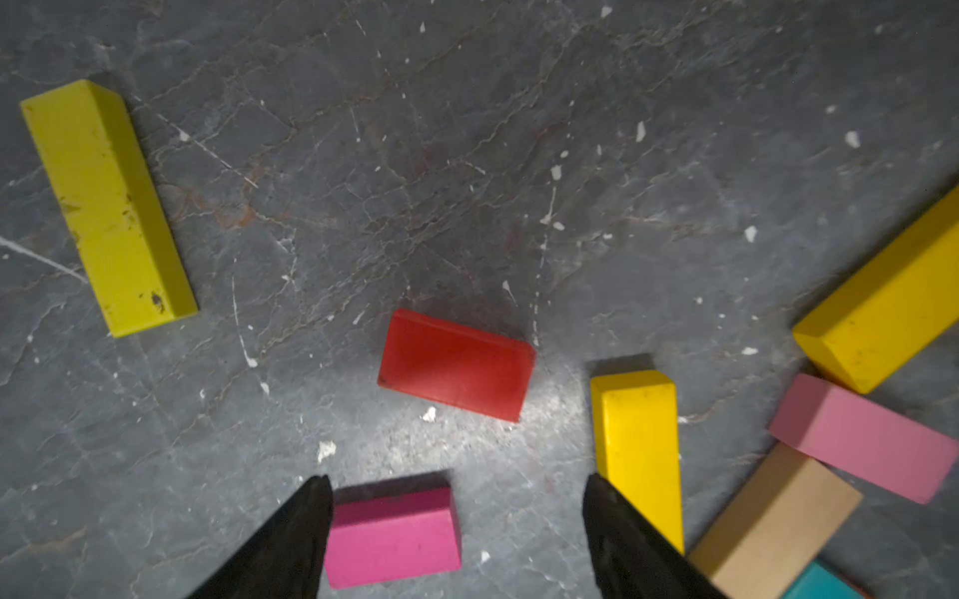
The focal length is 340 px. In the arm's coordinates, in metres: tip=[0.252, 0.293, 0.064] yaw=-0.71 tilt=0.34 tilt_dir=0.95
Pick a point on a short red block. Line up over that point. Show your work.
Short red block: pixel (461, 367)
Going straight down, the gripper lands at: (470, 417)
Gap right in the image ≈ -0.004 m
Gap up in the image ≈ 0.020 m
Image right, in the arm's axes = (cos(yaw), sin(yaw)) = (cos(-0.71), sin(-0.71)) = (0.758, -0.652)
Image up, in the arm's axes = (-sin(yaw), cos(yaw)) = (0.652, 0.758)
Move = gap right × image right + gap up × image up = -0.004 × (0.758, -0.652) + 0.020 × (0.652, 0.758) = (0.010, 0.018) m
Target = tip + move = (0.252, 0.293) + (0.010, 0.018) = (0.262, 0.311) m
Distance to move = √(0.010² + 0.018²) = 0.021 m
Lined up before moving (within 0.02 m)? 0.021 ≥ 0.02, so no
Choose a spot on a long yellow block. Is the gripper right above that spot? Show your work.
Long yellow block: pixel (78, 119)
Going straight down, the gripper lands at: (470, 417)
Gap right in the image ≈ -0.149 m
Gap up in the image ≈ 0.108 m
Image right, in the arm's axes = (cos(yaw), sin(yaw)) = (cos(-0.71), sin(-0.71)) = (0.758, -0.652)
Image up, in the arm's axes = (-sin(yaw), cos(yaw)) = (0.652, 0.758)
Move = gap right × image right + gap up × image up = -0.149 × (0.758, -0.652) + 0.108 × (0.652, 0.758) = (-0.043, 0.179) m
Target = tip + move = (0.252, 0.293) + (-0.043, 0.179) = (0.209, 0.472) m
Distance to move = √((-0.043)² + 0.179²) = 0.184 m
Lined up (within 0.02 m)? 0.184 ≥ 0.02, so no
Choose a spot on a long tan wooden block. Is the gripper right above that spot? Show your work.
Long tan wooden block: pixel (767, 535)
Going straight down, the gripper lands at: (470, 417)
Gap right in the image ≈ 0.128 m
Gap up in the image ≈ -0.049 m
Image right, in the arm's axes = (cos(yaw), sin(yaw)) = (cos(-0.71), sin(-0.71)) = (0.758, -0.652)
Image up, in the arm's axes = (-sin(yaw), cos(yaw)) = (0.652, 0.758)
Move = gap right × image right + gap up × image up = 0.128 × (0.758, -0.652) + (-0.049) × (0.652, 0.758) = (0.065, -0.121) m
Target = tip + move = (0.252, 0.293) + (0.065, -0.121) = (0.317, 0.172) m
Distance to move = √(0.065² + (-0.121)²) = 0.137 m
Lined up (within 0.02 m)? 0.137 ≥ 0.02, so no
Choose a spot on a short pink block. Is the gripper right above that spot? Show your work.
Short pink block: pixel (827, 421)
Going straight down, the gripper lands at: (470, 417)
Gap right in the image ≈ 0.145 m
Gap up in the image ≈ 0.000 m
Image right, in the arm's axes = (cos(yaw), sin(yaw)) = (cos(-0.71), sin(-0.71)) = (0.758, -0.652)
Image up, in the arm's axes = (-sin(yaw), cos(yaw)) = (0.652, 0.758)
Move = gap right × image right + gap up × image up = 0.145 × (0.758, -0.652) + 0.000 × (0.652, 0.758) = (0.110, -0.095) m
Target = tip + move = (0.252, 0.293) + (0.110, -0.095) = (0.362, 0.198) m
Distance to move = √(0.110² + (-0.095)²) = 0.145 m
Lined up (within 0.02 m)? 0.145 ≥ 0.02, so no
